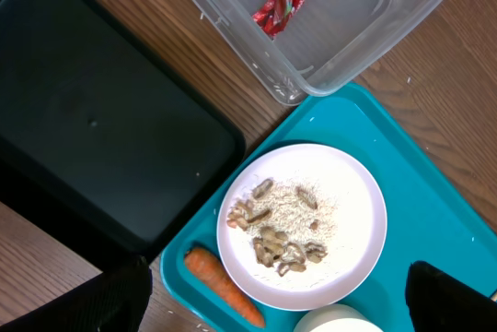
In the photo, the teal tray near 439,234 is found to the right of the gripper.
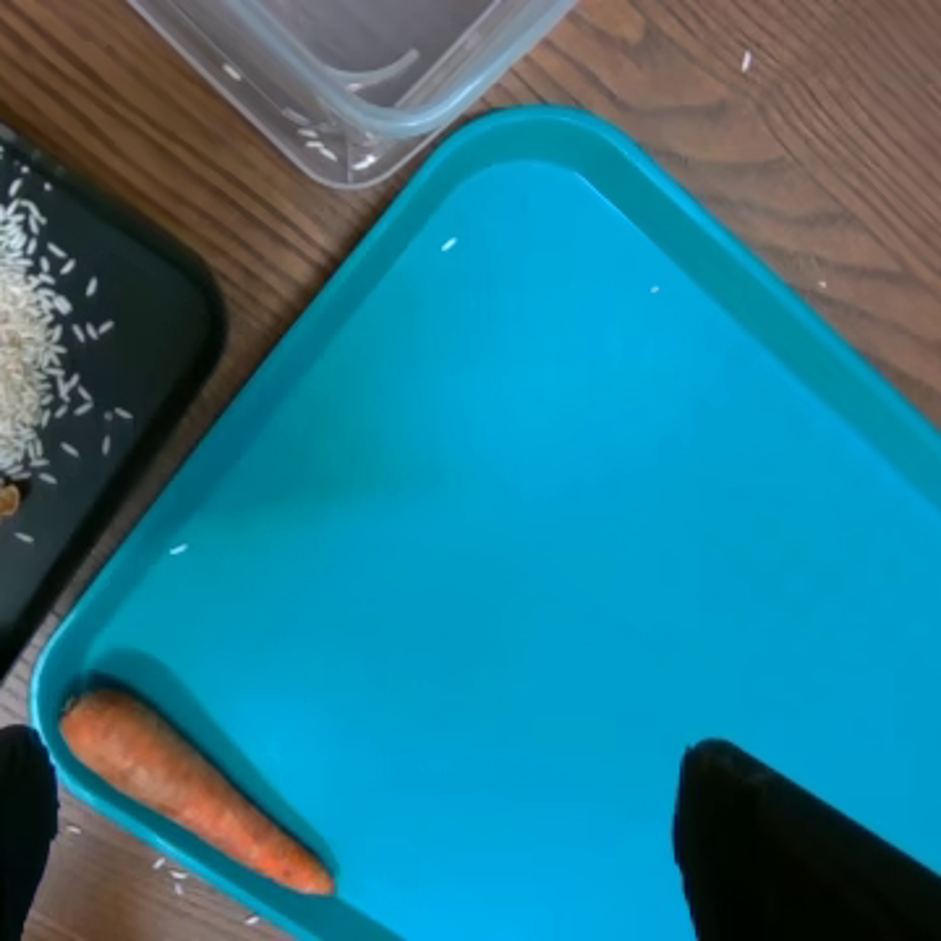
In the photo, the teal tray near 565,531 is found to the right of the gripper.
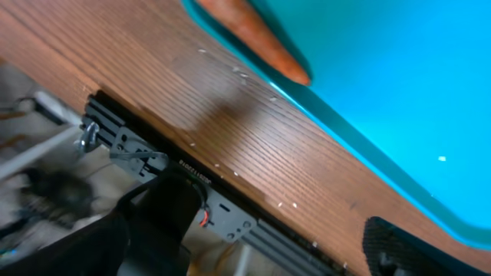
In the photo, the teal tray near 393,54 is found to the right of the gripper.
